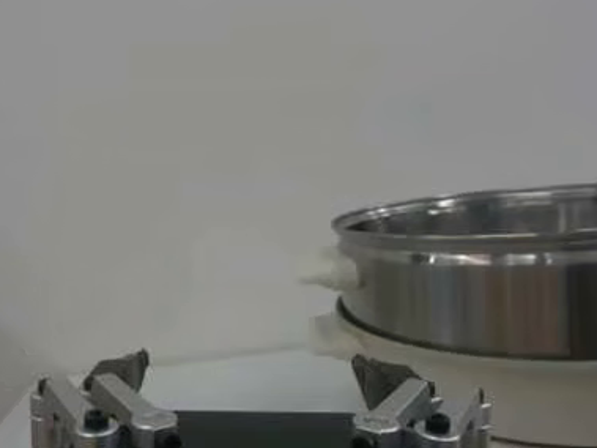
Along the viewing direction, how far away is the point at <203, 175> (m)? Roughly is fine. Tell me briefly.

The camera sees the point at <203, 175> at a depth of 0.73 metres.

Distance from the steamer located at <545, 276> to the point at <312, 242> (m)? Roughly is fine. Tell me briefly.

The point at <312, 242> and the steamer located at <545, 276> sit about 0.47 metres from each other.

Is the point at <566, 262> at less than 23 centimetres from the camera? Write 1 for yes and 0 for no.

0

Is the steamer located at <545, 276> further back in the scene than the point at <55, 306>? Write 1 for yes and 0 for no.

0

